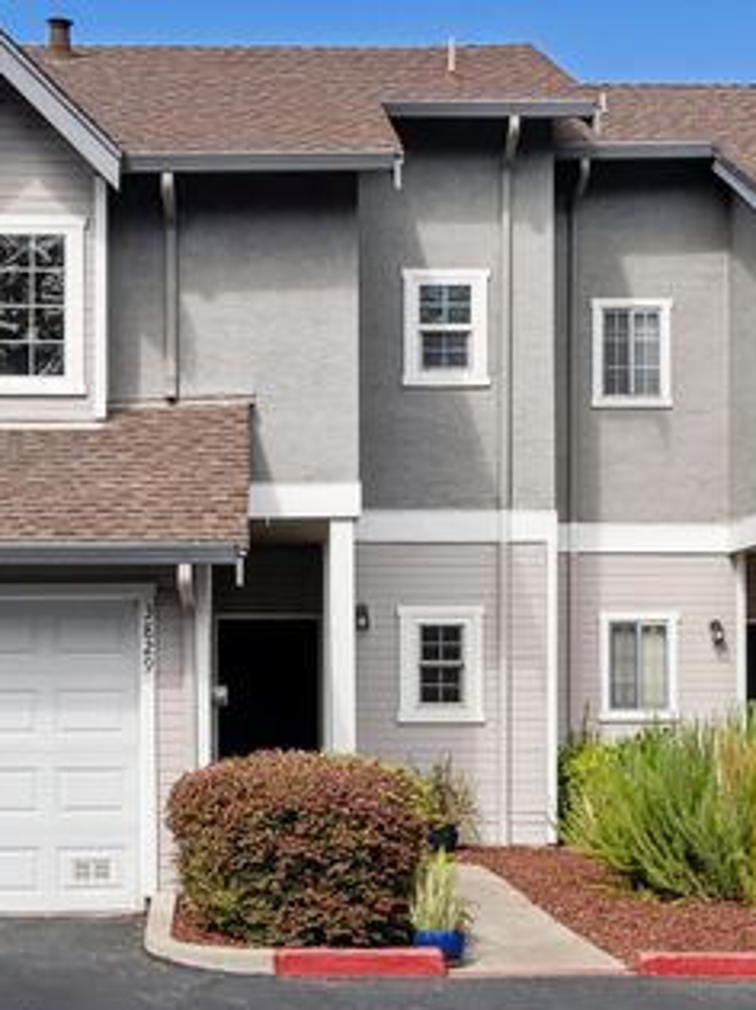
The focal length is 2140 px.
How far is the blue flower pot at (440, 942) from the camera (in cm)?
1393.8
